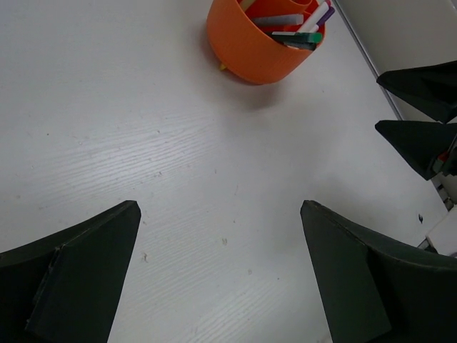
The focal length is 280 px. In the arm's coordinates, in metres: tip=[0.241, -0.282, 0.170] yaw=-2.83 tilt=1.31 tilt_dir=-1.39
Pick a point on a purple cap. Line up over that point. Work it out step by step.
Purple cap: pixel (329, 13)
Spot straight below the gripper: (155, 246)
Error right in the picture ≈ 0.176 m
Error up in the picture ≈ 0.297 m
Picture right, in the arm's axes = (cos(yaw), sin(yaw)) = (cos(-2.83), sin(-2.83)) = (-0.952, -0.307)
Picture up, in the arm's axes = (-sin(yaw), cos(yaw)) = (0.307, -0.952)
Move = error right · picture right + error up · picture up = 0.176 · (-0.952, -0.307) + 0.297 · (0.307, -0.952) = (-0.076, -0.337) m
Target = tip + move = (0.241, -0.282) + (-0.076, -0.337) = (0.165, -0.619) m
Length of the move = √((-0.076)² + (-0.337)²) = 0.345 m
Lined up before moving (within 0.02 m)? 0.345 ≥ 0.02, so no
